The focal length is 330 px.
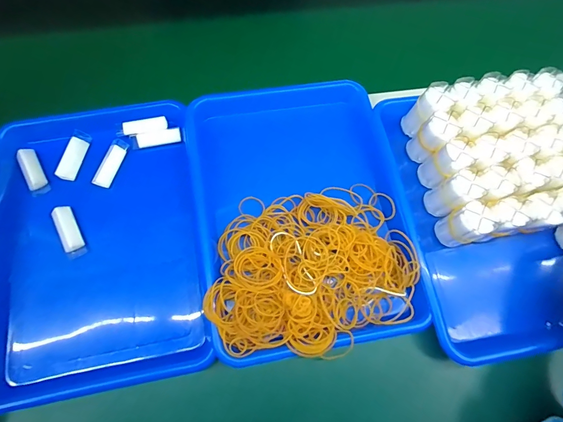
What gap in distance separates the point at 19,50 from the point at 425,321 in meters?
0.79

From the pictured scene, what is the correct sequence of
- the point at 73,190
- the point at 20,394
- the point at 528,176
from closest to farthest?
the point at 20,394
the point at 528,176
the point at 73,190

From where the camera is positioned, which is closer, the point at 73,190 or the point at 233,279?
the point at 233,279

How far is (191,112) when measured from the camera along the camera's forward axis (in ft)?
1.39

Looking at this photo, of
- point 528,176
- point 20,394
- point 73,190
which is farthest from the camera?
point 73,190

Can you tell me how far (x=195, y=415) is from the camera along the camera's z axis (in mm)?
359

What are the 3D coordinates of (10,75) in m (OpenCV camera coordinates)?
(-0.509, -0.254, 0.601)

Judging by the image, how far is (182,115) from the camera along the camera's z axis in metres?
0.42

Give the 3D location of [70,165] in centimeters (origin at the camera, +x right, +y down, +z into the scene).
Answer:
(-27.0, -5.8, 41.3)

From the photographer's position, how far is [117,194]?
416 millimetres

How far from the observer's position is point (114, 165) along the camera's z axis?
0.42 meters

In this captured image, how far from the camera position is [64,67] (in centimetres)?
68.1

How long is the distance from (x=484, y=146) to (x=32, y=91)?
2.633ft

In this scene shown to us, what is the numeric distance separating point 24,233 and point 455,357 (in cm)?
51.0

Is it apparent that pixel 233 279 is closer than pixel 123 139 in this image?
Yes

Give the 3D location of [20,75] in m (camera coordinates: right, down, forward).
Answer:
(-0.505, -0.261, 0.619)

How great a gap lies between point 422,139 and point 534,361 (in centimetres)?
28.5

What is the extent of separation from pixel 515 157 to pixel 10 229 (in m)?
0.59

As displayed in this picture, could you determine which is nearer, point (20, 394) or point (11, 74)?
point (20, 394)

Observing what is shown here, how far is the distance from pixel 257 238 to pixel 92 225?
0.21m

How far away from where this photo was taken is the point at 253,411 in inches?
14.91

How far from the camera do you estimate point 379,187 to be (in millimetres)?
431

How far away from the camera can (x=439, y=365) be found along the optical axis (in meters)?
0.40
